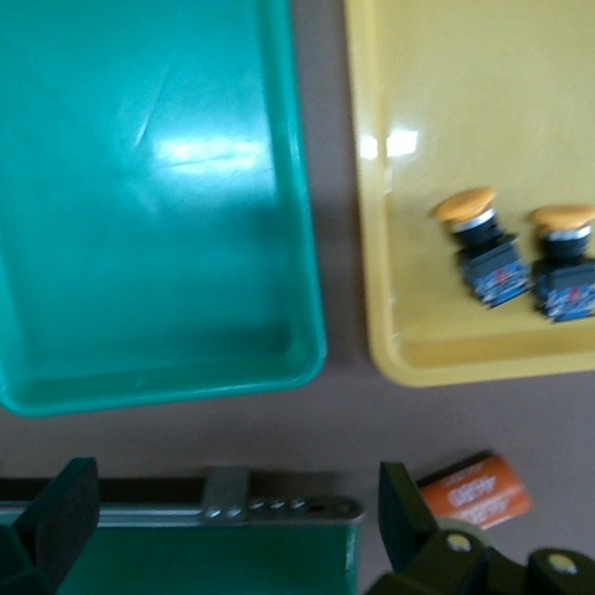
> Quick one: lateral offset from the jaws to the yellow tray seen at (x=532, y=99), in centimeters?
18.8 to the right
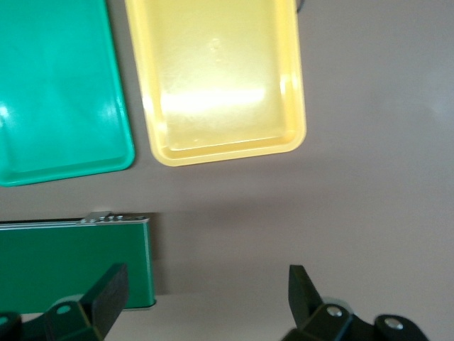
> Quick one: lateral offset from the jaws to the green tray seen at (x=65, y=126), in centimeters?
27.3 to the left
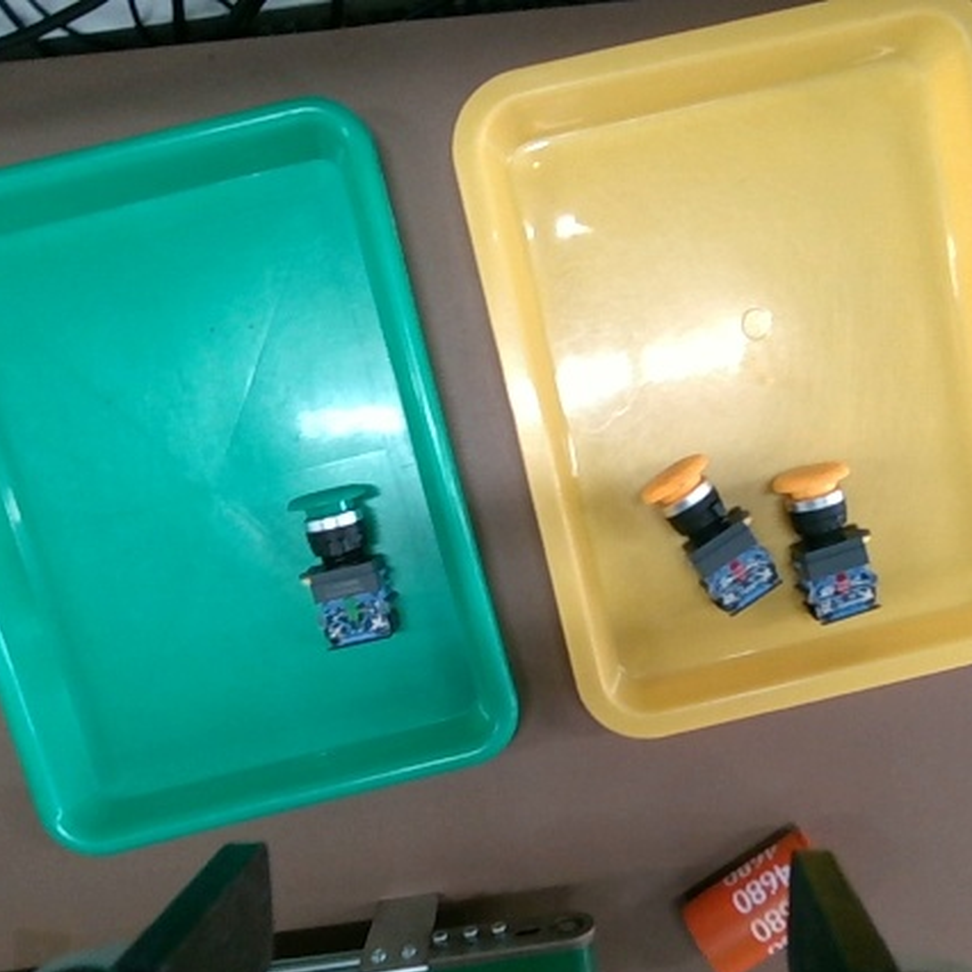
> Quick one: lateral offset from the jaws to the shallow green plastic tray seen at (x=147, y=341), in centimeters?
21.4 to the left
